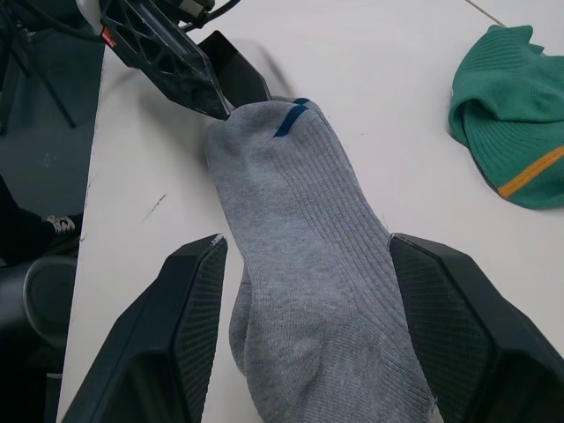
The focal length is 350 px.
depth offset point (x=227, y=214) relative to point (x=481, y=316) (millimetres): 132
viewer distance to the socks at pixel (x=308, y=221) (millimetres): 187
more distant of point (x=456, y=76) / point (x=384, y=376): point (x=456, y=76)
